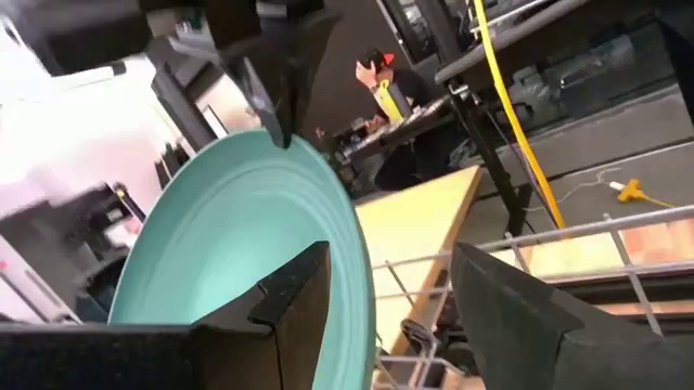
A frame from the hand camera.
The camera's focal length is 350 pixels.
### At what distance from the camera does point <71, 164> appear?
About 315.8 centimetres.

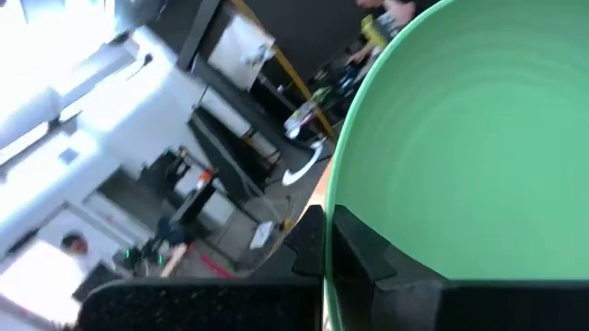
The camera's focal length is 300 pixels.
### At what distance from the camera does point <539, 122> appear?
About 14.3 centimetres.

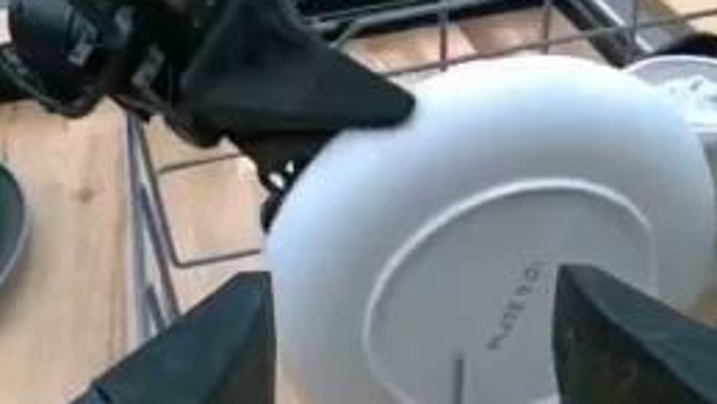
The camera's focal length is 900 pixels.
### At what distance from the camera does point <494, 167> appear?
About 31.9 centimetres.

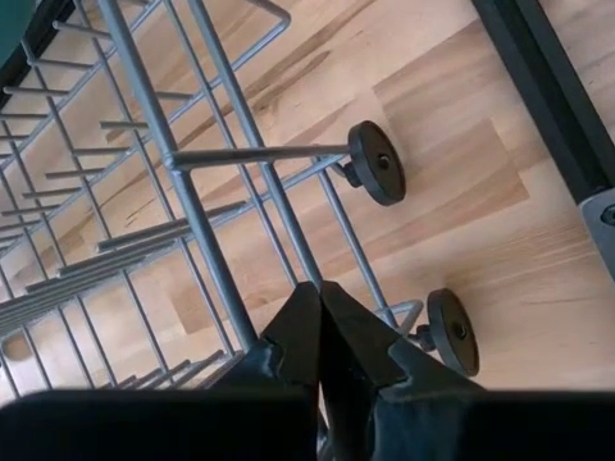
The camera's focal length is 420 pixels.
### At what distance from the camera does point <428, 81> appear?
About 21.6 centimetres.

